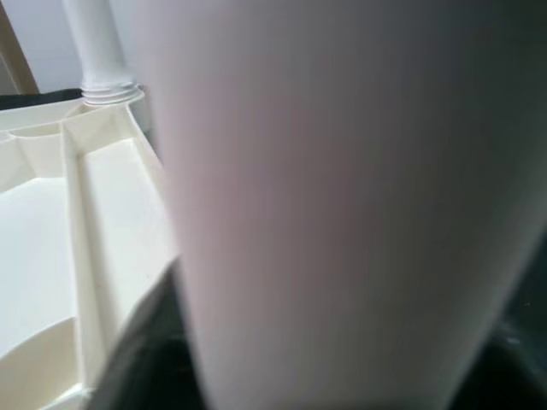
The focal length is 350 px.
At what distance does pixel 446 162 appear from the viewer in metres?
0.047

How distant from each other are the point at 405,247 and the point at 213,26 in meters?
0.040

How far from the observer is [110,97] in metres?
0.306

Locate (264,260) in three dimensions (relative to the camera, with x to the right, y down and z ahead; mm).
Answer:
(-2, 9, 56)

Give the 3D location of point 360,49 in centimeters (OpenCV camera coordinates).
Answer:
(1.0, -1.8, 4.1)

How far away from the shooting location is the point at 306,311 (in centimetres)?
5.7

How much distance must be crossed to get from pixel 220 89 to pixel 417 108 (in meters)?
0.025

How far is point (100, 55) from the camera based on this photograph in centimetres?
29.4

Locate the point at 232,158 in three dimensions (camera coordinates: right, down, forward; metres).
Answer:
(-0.006, -0.006, 0.049)

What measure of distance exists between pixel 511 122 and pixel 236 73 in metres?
0.037

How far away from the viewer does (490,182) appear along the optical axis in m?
0.051

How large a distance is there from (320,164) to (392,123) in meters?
0.011

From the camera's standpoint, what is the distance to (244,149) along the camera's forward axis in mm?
49

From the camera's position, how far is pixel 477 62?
4.1 cm

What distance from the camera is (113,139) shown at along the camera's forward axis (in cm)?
30.7

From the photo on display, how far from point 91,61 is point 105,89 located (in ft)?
0.078

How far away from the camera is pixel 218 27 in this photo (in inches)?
1.65

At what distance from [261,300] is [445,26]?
0.152 ft
